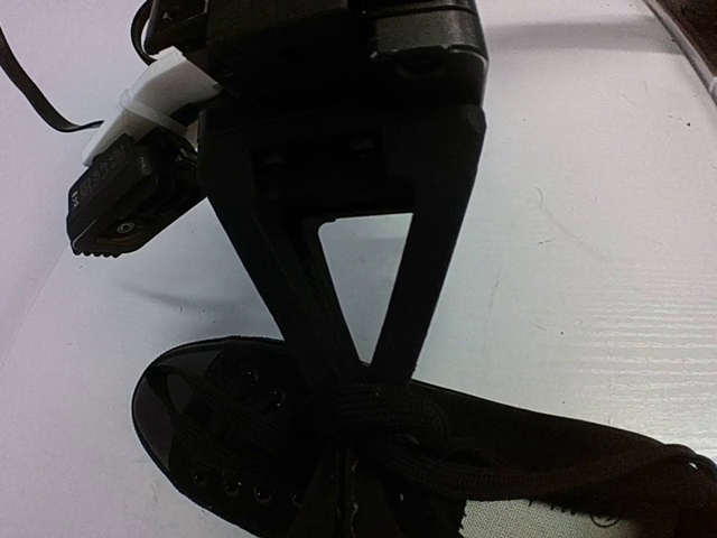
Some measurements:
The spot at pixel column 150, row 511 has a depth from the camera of 17.0 centimeters.
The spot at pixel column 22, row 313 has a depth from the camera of 41.6 centimeters.
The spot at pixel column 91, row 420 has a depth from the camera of 23.0 centimeters.
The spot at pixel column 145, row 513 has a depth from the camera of 17.0 centimeters.
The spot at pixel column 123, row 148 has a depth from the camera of 10.3 centimeters.
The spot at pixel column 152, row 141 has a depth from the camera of 10.9 centimeters.
